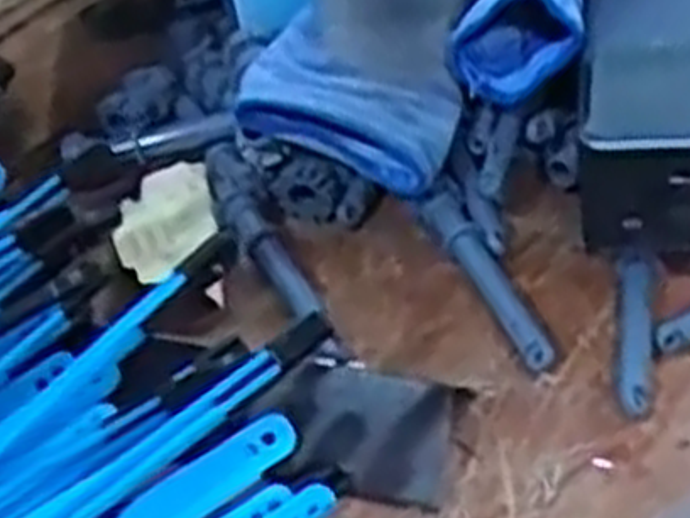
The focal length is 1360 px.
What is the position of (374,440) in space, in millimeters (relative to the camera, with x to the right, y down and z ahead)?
(9, 55, 415)

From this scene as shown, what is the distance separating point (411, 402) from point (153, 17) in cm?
27.2

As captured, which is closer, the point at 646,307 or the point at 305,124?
the point at 646,307

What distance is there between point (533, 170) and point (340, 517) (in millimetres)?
185

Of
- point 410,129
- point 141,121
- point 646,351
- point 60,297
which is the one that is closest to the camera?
point 60,297

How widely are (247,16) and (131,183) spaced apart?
84mm

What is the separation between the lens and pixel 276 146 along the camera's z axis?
0.524 meters

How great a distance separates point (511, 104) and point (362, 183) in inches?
2.60

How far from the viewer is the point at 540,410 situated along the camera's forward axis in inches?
17.17

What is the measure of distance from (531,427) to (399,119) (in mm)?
134

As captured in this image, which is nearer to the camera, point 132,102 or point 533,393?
point 533,393

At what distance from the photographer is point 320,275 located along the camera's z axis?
50.5 cm

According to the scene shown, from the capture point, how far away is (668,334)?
44.6cm

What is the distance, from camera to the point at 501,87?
1.687 feet

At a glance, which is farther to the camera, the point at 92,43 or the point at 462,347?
the point at 92,43

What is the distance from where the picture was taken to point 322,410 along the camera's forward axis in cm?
42.3

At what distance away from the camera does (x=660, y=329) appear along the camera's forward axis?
44.8 centimetres

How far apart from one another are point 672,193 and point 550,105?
89 mm

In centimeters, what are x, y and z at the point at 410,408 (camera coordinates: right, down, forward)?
(2.0, 4.5, 41.1)

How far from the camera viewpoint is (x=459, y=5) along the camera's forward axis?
0.503m

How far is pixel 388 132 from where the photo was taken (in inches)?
19.49

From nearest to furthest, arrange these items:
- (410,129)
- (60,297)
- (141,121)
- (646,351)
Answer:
(60,297) → (646,351) → (410,129) → (141,121)

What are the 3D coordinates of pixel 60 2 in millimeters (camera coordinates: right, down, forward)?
(-116, -105, 561)
